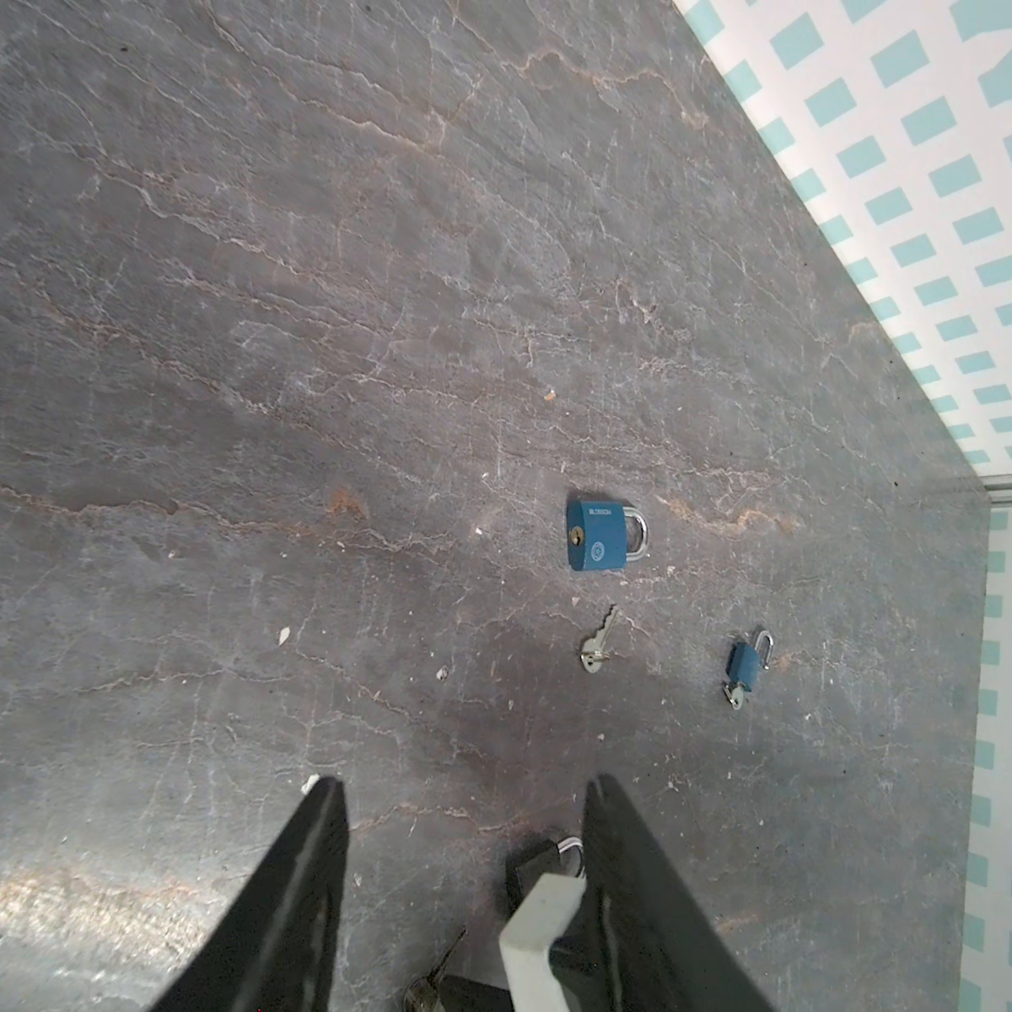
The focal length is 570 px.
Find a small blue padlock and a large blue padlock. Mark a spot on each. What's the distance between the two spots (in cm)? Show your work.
Small blue padlock: at (745, 664), depth ≈ 39.7 cm
Large blue padlock: at (594, 536), depth ≈ 32.0 cm
Gap across the image ≈ 15.3 cm
Depth gap = 39.7 - 32.0 = 7.7 cm
Total distance = sqrt(gap across the image^2 + depth gap^2) = sqrt(15.3^2 + 7.7^2) = 17.1 cm
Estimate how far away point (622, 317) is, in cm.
37.1
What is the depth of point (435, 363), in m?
0.288
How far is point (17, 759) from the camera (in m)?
0.186
